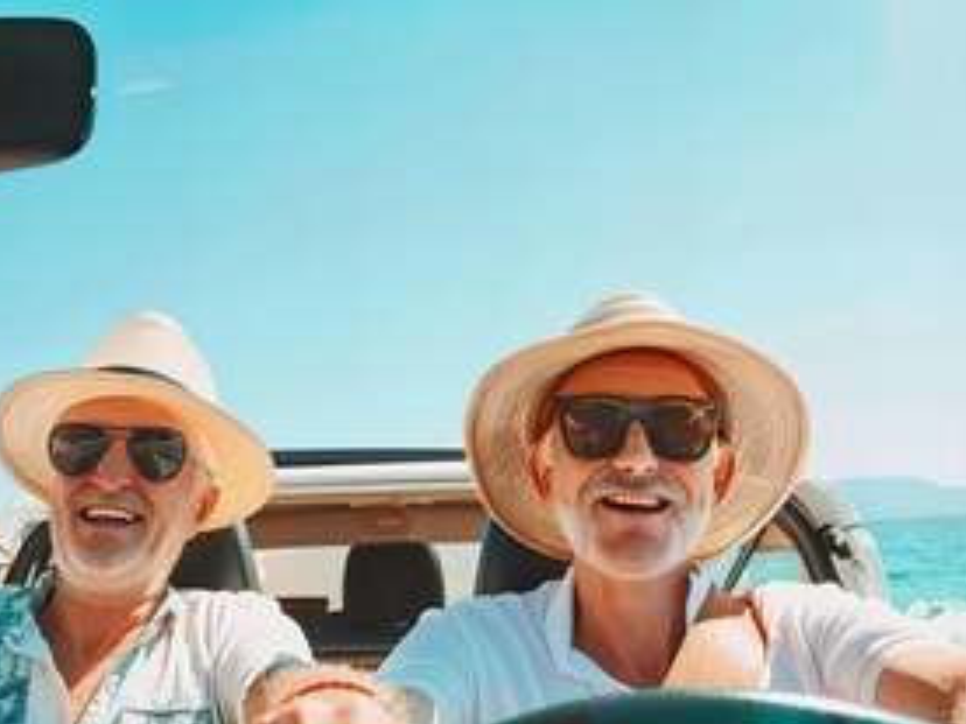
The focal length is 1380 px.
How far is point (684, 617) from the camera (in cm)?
121.2
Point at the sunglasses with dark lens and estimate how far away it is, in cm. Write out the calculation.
Position in the image: (652, 414)
Endpoints: (558, 424), (722, 424)
Size in pixels = 722 - 558 = 164 px
Actual size ≈ 13.5 cm
Distance from the camera = focal length · actual size / size in pixels = 1380 · 13.5 / 164 = 113.6 cm
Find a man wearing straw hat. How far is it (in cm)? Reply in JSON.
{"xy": [68, 634], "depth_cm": 147.6}
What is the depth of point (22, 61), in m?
0.785
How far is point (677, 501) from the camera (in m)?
1.122
